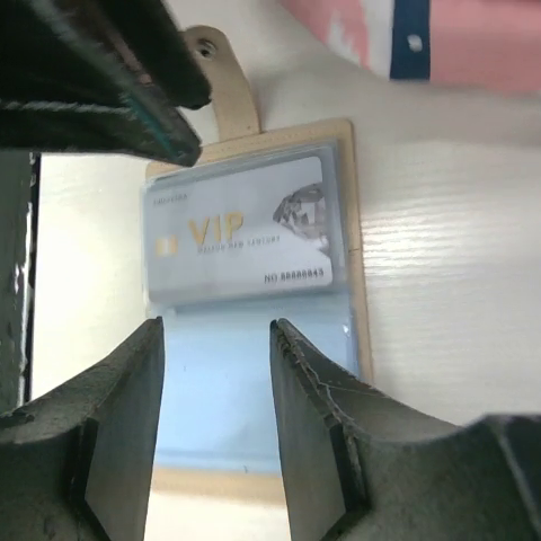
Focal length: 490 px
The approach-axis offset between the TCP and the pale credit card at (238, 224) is 0.068 meters.
